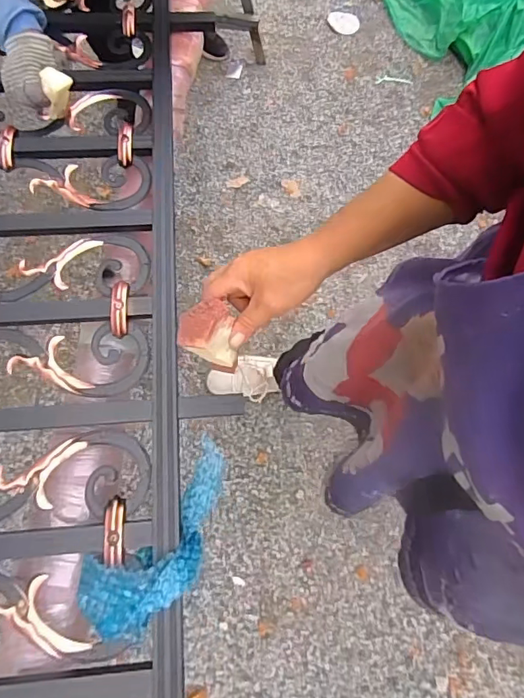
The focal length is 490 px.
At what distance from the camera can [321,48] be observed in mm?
1562

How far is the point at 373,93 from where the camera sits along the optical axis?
154.9 cm

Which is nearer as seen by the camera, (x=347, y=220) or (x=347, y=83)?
(x=347, y=220)

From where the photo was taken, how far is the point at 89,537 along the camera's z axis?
0.609 m

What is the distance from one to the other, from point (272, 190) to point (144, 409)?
3.095 ft

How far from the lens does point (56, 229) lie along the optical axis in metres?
0.666

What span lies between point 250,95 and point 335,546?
1.303 meters

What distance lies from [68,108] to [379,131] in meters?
1.121

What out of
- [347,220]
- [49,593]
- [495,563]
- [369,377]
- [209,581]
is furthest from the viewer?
[209,581]

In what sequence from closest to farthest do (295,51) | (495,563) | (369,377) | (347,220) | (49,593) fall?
(347,220)
(495,563)
(369,377)
(49,593)
(295,51)

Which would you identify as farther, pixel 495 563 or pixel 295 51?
pixel 295 51

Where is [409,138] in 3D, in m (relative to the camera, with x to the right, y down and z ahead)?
(0.487, -0.711, 1.513)

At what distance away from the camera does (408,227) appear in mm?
419

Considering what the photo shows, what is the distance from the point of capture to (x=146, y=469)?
647 millimetres

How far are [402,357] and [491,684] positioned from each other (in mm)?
1039

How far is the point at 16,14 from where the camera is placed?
60.8cm

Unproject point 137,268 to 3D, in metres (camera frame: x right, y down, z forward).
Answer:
(-0.191, -0.132, 0.719)

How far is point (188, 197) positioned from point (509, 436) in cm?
125.5

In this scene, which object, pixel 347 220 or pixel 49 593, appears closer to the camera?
pixel 347 220

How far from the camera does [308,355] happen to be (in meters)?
0.714

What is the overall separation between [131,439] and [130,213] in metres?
0.314

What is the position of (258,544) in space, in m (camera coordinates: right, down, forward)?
(-0.016, 0.413, 1.238)

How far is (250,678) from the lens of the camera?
1197 millimetres
